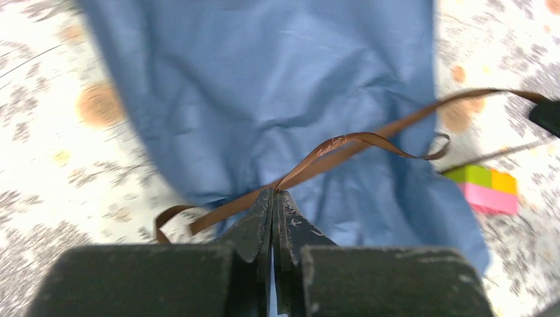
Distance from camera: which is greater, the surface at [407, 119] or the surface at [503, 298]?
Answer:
the surface at [503, 298]
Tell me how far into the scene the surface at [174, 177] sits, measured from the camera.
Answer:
0.202 metres
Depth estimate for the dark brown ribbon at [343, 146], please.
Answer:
0.211 metres
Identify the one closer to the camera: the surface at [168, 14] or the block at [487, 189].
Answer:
the surface at [168, 14]
